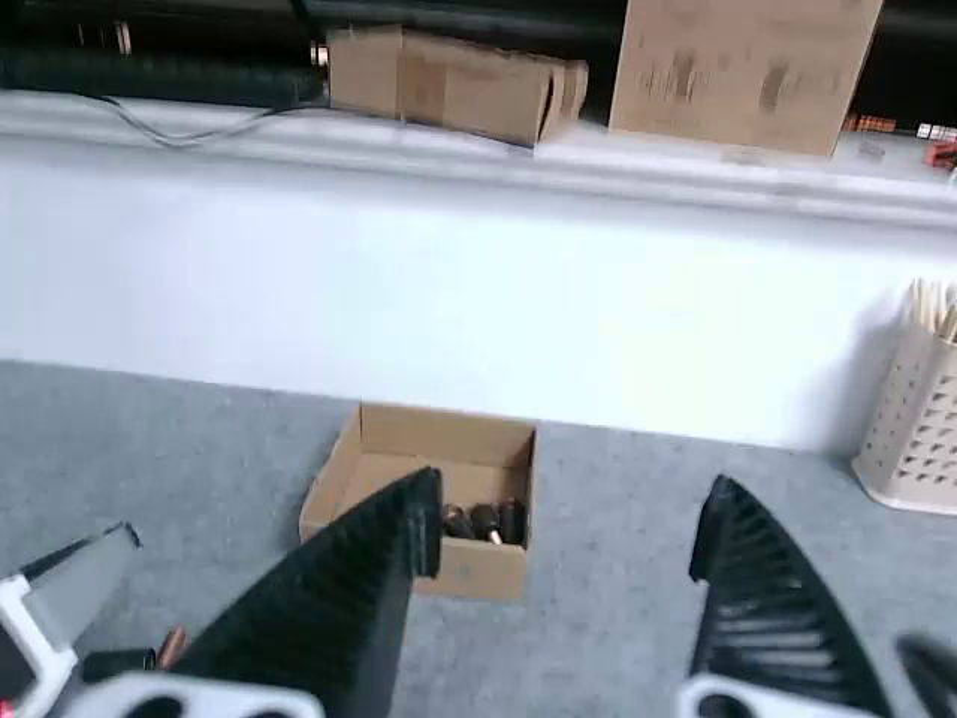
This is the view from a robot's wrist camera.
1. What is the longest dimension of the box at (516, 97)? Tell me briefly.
About 19.9 cm.
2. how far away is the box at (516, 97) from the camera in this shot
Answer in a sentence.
It's 49.1 cm away.
